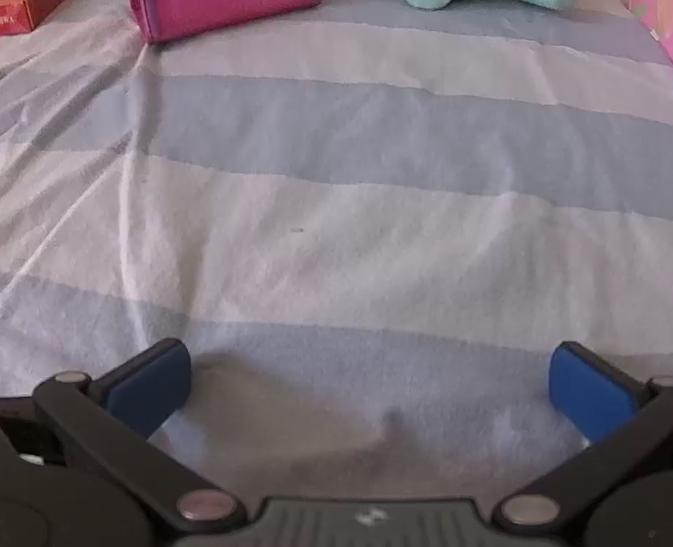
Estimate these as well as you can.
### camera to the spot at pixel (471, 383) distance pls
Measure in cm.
13.5 centimeters

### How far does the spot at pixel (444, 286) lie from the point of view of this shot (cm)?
15.4 centimeters

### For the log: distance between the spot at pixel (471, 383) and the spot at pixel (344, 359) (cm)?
3.3 centimeters

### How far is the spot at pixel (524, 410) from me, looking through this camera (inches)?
5.1 inches

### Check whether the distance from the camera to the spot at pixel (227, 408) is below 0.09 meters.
Nope

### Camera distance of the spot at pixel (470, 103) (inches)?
8.3 inches

